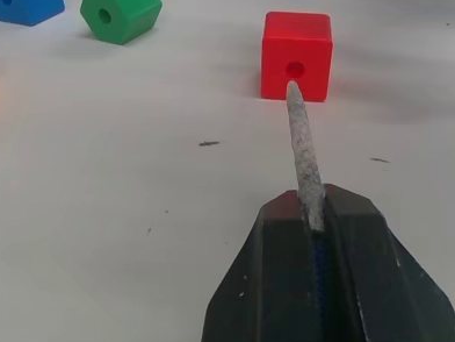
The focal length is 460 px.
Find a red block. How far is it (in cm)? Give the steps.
Pixel: (296, 56)
Edge pixels: (262, 54), (332, 58)
Span in the image = √((332 − 262)² + (58 − 54)²) = 70 px
Physical span ≈ 2.9 cm
Depth = focal length × physical span / span in the image = 460 × 2.9 / 70 = 19.1 cm
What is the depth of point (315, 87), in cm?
19.8
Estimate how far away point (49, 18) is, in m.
0.268
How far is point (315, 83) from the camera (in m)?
0.197
